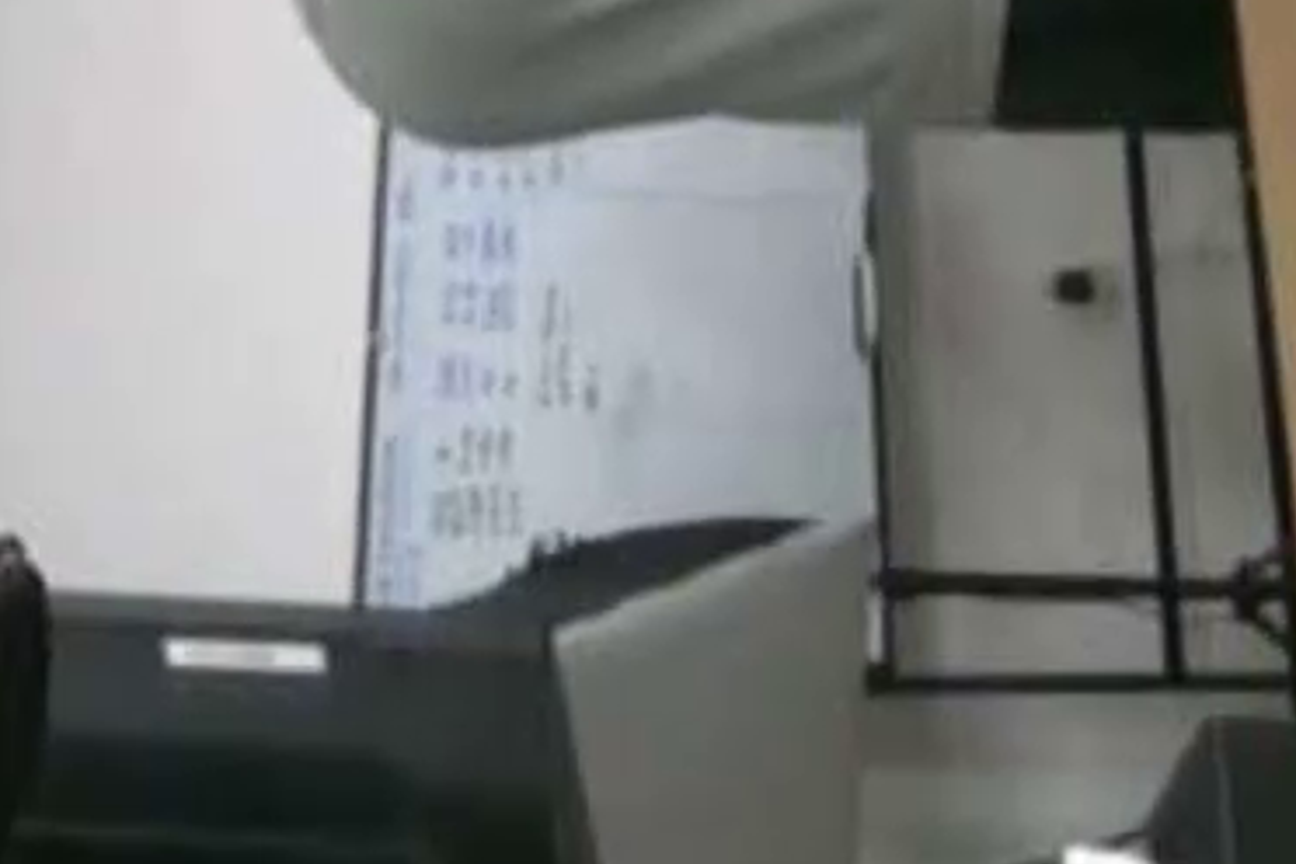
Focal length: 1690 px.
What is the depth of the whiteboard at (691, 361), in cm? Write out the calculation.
Physical size: about 94.5 cm
Edges: (371, 367), (869, 359)
Apparent size = sqrt((869 - 371)^2 + (367 - 359)^2) = 498 px
Distance = focal length * physical size / apparent size = 1690 * 94.5 / 498 = 320.7 cm
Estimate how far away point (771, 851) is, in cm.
215.9
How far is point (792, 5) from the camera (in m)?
1.503
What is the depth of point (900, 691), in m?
3.074
